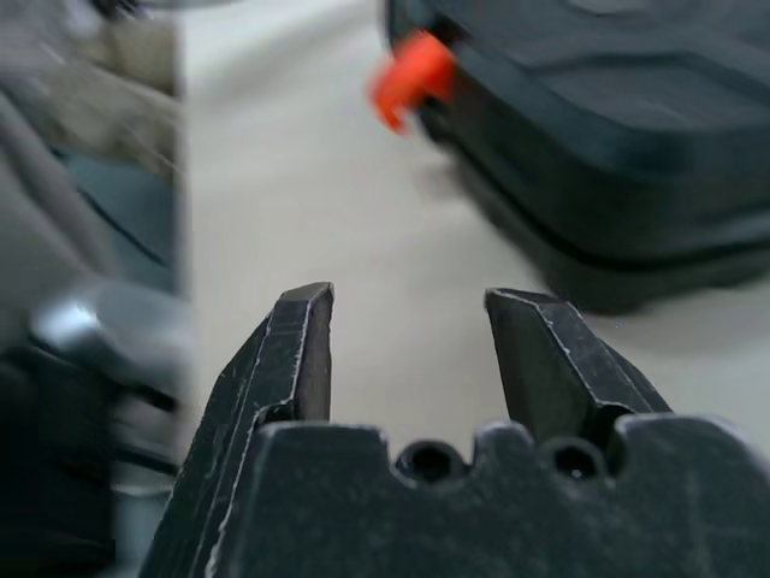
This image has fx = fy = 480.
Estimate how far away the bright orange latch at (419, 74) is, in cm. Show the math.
True size: about 3.7 cm
Opposite edges: (375, 106), (450, 53)
Apparent size = sqrt((450 - 375)^2 + (106 - 53)^2) = 92 px
Distance = focal length * true size / apparent size = 480 * 3.7 / 92 = 19.3 cm
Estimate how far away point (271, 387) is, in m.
0.07
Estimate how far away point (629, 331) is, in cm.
15.8
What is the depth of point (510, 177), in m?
0.17
